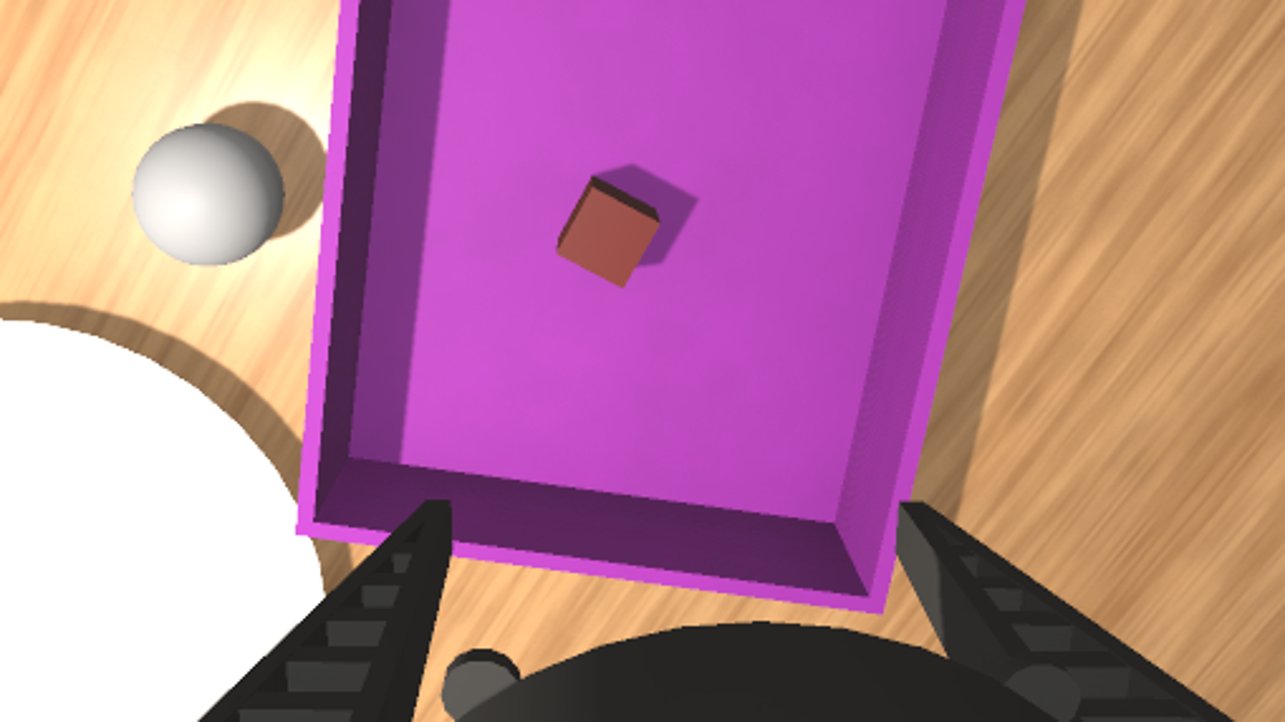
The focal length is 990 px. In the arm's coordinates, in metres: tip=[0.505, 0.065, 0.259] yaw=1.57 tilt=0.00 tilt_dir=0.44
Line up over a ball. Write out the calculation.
Ball: pixel (208, 195)
Going straight down, the gripper lands at: (616, 168)
Offset right in the picture ~ -0.151 m
Offset up in the picture ~ -0.001 m
Picture right, in the arm's axes = (cos(yaw), sin(yaw)) = (cos(1.57), sin(1.57)) = (0.001, 1.000)
Picture up, in the arm's axes = (-sin(yaw), cos(yaw)) = (-1.000, 0.001)
Move = offset right * picture right + offset up * picture up = -0.151 * (0.001, 1.000) + (-0.001) * (-1.000, 0.001) = (0.001, -0.151) m
New position = tip + move = (0.505, 0.065) + (0.001, -0.151) = (0.506, -0.086) m
Length of the move = sqrt(0.001**2 + (-0.151)**2) = 0.151 m
Already lined up (within 0.02 m)? 0.151 >= 0.02, so no
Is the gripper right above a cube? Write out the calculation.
Cube: pixel (607, 230)
Going straight down, the gripper lands at: (616, 168)
Offset right in the picture ~ -0.004 m
Offset up in the picture ~ -0.020 m
Picture right, in the arm's axes = (cos(yaw), sin(yaw)) = (cos(1.57), sin(1.57)) = (0.001, 1.000)
Picture up, in the arm's axes = (-sin(yaw), cos(yaw)) = (-1.000, 0.001)
Move = offset right * picture right + offset up * picture up = -0.004 * (0.001, 1.000) + (-0.020) * (-1.000, 0.001) = (0.020, -0.004) m
New position = tip + move = (0.505, 0.065) + (0.020, -0.004) = (0.525, 0.061) m
Length of the move = sqrt(0.020**2 + (-0.004)**2) = 0.02040 m
Lined up (within 0.02 m)? 0.02040 >= 0.02, so no
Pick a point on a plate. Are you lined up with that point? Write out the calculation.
Plate: pixel (13, 564)
Going straight down, the gripper lands at: (616, 168)
Offset right in the picture ~ -0.278 m
Offset up in the picture ~ -0.183 m
Picture right, in the arm's axes = (cos(yaw), sin(yaw)) = (cos(1.57), sin(1.57)) = (0.001, 1.000)
Picture up, in the arm's axes = (-sin(yaw), cos(yaw)) = (-1.000, 0.001)
Move = offset right * picture right + offset up * picture up = -0.278 * (0.001, 1.000) + (-0.183) * (-1.000, 0.001) = (0.183, -0.278) m
New position = tip + move = (0.505, 0.065) + (0.183, -0.278) = (0.688, -0.213) m
Length of the move = sqrt(0.183**2 + (-0.278)**2) = 0.333 m
Lined up (within 0.02 m)? 0.333 >= 0.02, so no
